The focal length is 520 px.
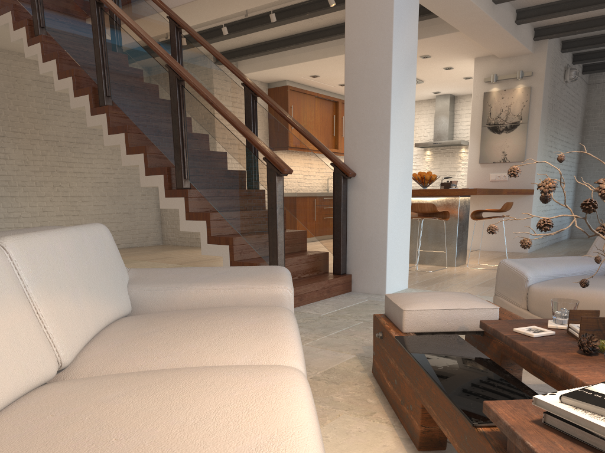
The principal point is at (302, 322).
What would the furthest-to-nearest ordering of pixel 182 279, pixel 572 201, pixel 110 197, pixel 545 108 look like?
1. pixel 572 201
2. pixel 110 197
3. pixel 545 108
4. pixel 182 279

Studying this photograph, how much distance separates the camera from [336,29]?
681cm

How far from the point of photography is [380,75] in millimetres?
4150

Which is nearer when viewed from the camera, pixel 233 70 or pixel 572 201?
pixel 233 70

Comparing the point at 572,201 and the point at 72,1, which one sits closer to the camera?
the point at 72,1

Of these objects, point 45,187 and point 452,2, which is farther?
point 45,187

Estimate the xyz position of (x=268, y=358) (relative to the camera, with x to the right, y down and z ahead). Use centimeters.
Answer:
(-10, 10, 148)

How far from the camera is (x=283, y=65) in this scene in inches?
314

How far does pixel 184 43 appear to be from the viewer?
526 cm

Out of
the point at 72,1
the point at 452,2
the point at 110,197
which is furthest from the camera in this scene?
the point at 110,197

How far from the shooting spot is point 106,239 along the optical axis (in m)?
2.10

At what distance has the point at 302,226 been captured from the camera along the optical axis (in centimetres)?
952

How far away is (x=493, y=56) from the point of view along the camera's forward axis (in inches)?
293

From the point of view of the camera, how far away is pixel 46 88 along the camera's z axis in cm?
761

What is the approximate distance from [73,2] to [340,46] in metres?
3.82

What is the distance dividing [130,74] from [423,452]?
4256mm

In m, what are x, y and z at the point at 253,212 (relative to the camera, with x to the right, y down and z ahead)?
(-0.38, -0.85, 3.98)

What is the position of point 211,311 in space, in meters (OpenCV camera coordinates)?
(-0.34, -0.04, 1.94)

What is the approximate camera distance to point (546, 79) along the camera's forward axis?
7.20 m

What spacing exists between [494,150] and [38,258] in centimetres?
753

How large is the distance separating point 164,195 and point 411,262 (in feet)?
10.9

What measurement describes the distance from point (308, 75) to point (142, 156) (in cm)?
503

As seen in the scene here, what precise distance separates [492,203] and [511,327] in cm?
662
